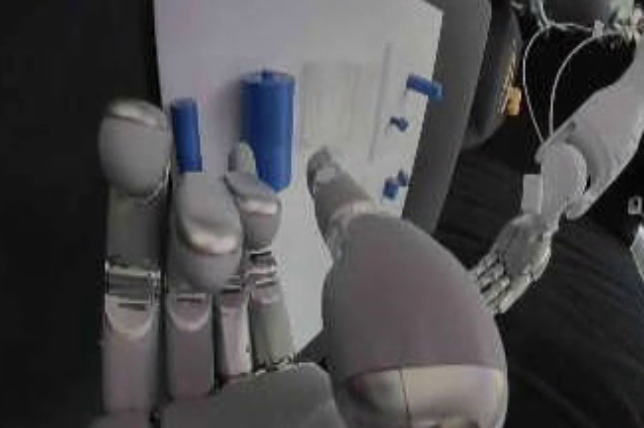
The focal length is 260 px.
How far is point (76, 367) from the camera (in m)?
0.14
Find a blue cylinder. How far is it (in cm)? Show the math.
Position in the image: (264, 96)
Opposite edges: (242, 129), (292, 129)
Size in the image = 292 - 242 = 50 px
Actual size: about 3.0 cm
Depth = focal length * actual size / size in the image = 260 * 3.0 / 50 = 15.6 cm
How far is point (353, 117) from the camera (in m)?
0.25
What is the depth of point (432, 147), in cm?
48.2
